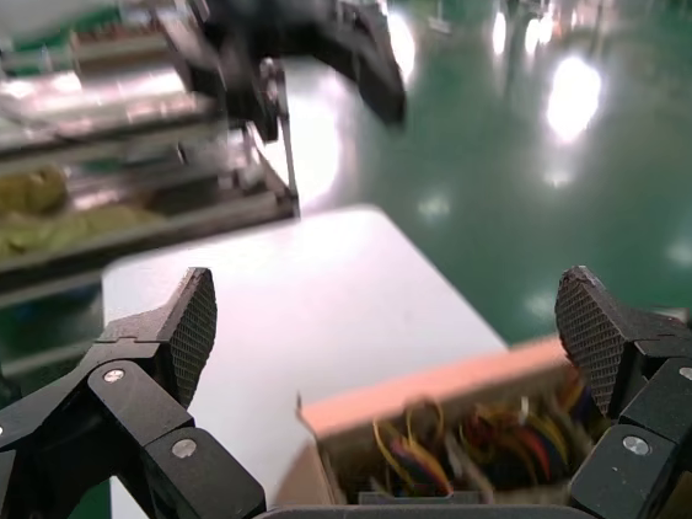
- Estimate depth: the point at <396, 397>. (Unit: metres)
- The depth is 0.429 m.
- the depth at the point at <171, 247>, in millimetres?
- Roughly 1699 mm from the viewpoint.
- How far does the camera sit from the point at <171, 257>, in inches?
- 42.2 in from the camera.
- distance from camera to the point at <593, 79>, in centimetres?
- Looks like 393.9 cm.
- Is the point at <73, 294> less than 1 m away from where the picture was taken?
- No.
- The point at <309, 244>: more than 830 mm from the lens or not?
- Yes.
